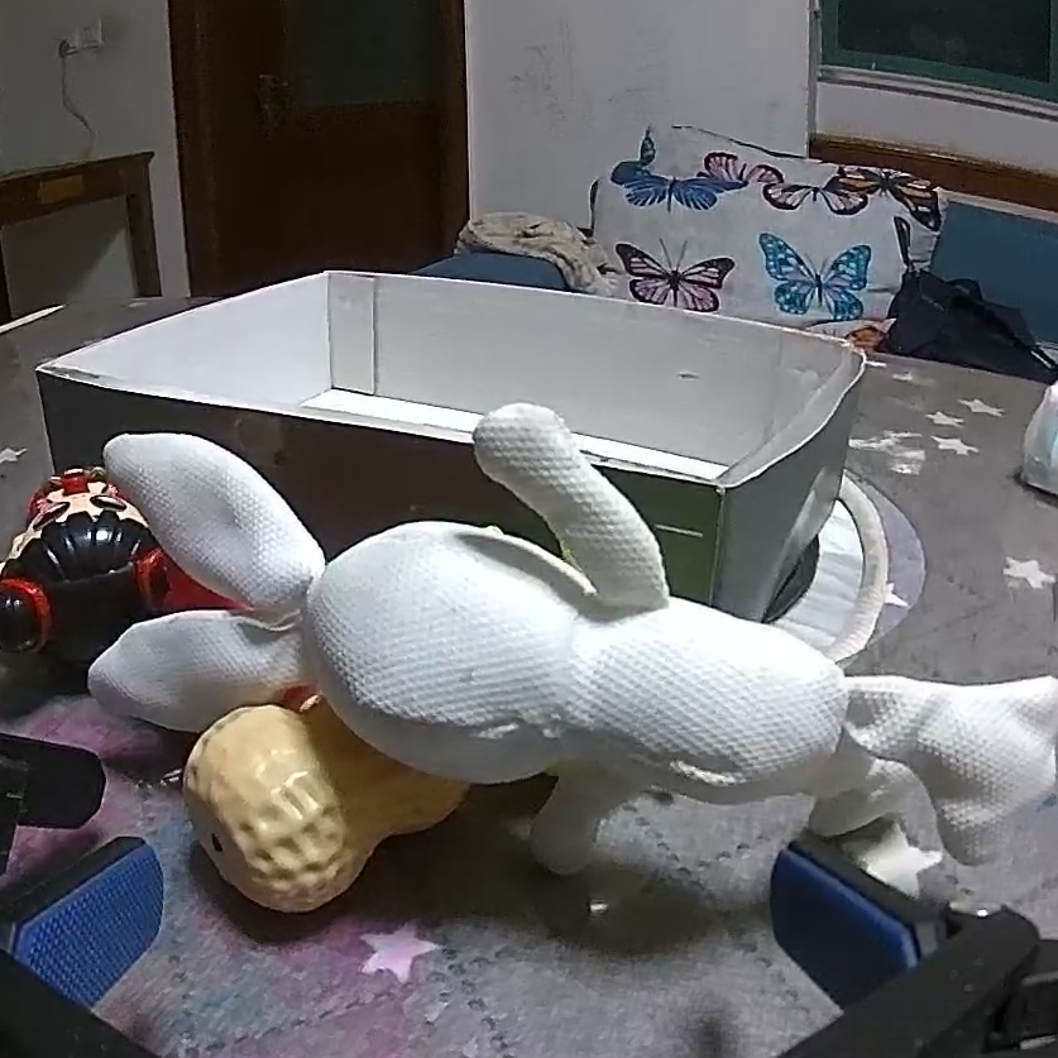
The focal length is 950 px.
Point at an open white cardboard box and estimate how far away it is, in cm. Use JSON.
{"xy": [767, 491], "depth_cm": 23.9}
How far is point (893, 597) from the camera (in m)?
0.315
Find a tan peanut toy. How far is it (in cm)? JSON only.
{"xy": [290, 808], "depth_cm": 18.1}
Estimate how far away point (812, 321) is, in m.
1.515
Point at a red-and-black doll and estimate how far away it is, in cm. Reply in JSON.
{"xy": [73, 566], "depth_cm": 25.3}
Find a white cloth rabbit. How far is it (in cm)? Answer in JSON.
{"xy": [566, 668], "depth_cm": 16.1}
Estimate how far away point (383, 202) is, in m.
2.361
